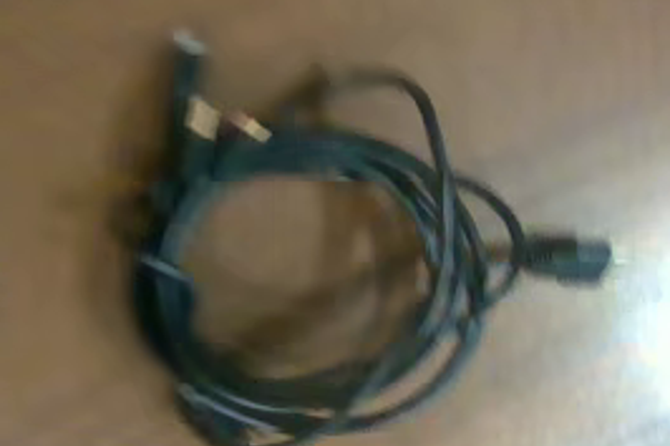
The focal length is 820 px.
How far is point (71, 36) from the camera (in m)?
0.329
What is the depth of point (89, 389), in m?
0.336
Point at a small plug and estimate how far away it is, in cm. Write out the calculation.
Location: (567, 258)
Opposite edges: (522, 259), (610, 259)
Size in pixels = 610 - 522 = 88 px
Actual size ~ 4.2 cm
Distance = focal length * actual size / size in pixels = 820 * 4.2 / 88 = 39.1 cm
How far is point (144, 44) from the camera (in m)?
0.336
